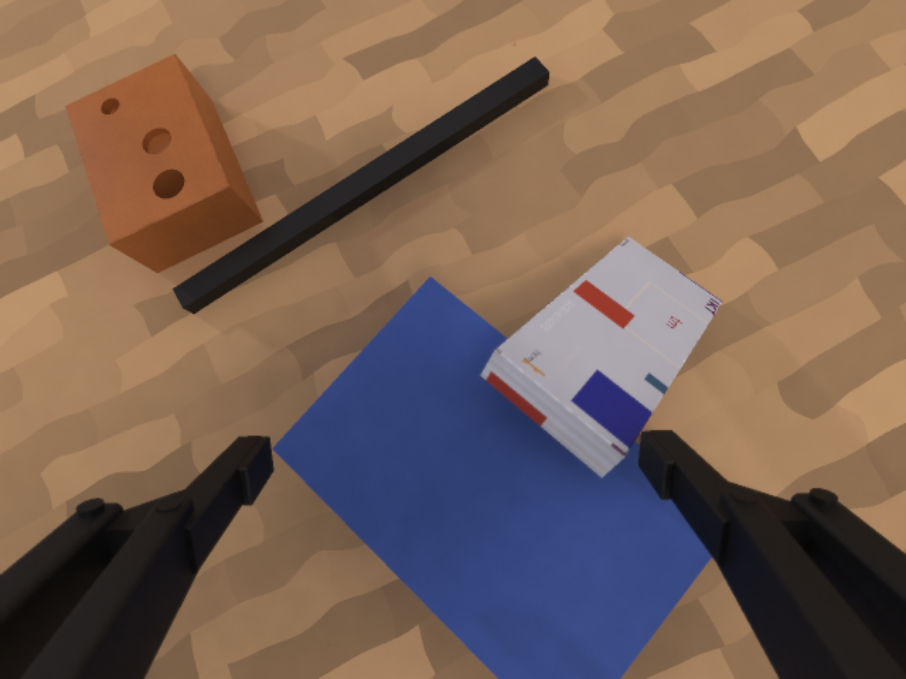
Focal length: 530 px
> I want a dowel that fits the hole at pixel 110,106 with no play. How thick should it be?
Roughly 0.8 cm.
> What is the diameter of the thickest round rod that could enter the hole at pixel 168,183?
Roughly 1.3 cm.
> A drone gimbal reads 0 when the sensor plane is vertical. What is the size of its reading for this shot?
Roughly 74 deg.
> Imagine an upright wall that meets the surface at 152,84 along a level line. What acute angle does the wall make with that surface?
Roughly 90 deg.
